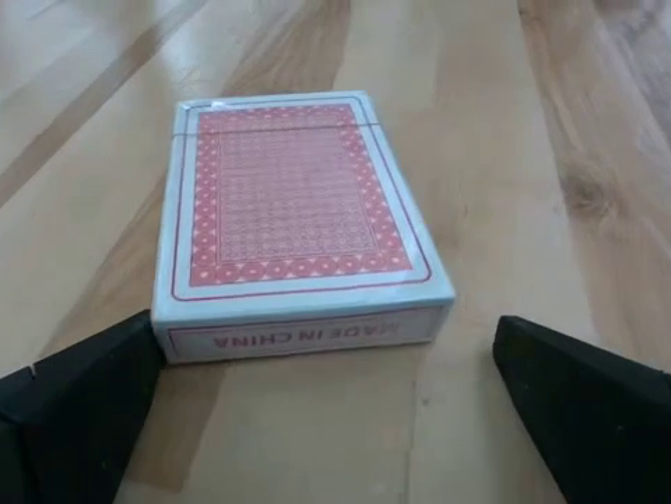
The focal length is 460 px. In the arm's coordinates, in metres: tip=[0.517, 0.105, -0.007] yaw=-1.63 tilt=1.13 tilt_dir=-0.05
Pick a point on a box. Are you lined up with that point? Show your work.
Box: at (297, 223)
Spot straight below the gripper: (334, 330)
Gap right in the image ≈ -0.009 m
Gap up in the image ≈ 0.020 m
Image right, in the arm's axes = (cos(yaw), sin(yaw)) = (cos(-1.63), sin(-1.63)) = (-0.059, -0.998)
Image up, in the arm's axes = (-sin(yaw), cos(yaw)) = (0.998, -0.059)
Move = gap right × image right + gap up × image up = -0.009 × (-0.059, -0.998) + 0.020 × (0.998, -0.059) = (0.020, 0.008) m
Goal = tip + move = (0.517, 0.105) + (0.020, 0.008) = (0.537, 0.113) m
Distance to move = √(0.020² + 0.008²) = 0.022 m
Lined up (within 0.02 m)? 0.022 ≥ 0.02, so no
